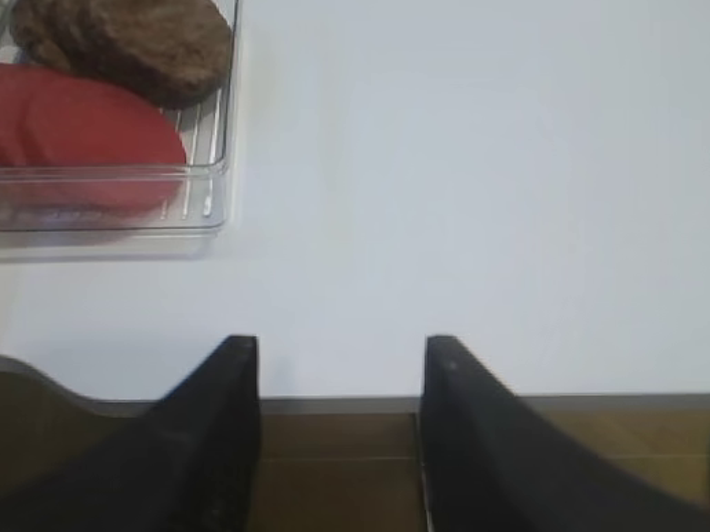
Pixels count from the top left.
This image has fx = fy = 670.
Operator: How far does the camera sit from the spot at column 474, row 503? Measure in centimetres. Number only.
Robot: 8.5
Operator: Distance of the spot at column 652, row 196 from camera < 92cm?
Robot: Yes.
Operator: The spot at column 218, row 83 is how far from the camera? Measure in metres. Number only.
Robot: 0.395
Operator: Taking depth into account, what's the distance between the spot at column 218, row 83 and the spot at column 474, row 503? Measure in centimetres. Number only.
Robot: 35.3
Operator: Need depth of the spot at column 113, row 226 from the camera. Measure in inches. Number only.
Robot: 13.5
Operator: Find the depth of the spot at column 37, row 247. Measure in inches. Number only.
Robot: 13.3
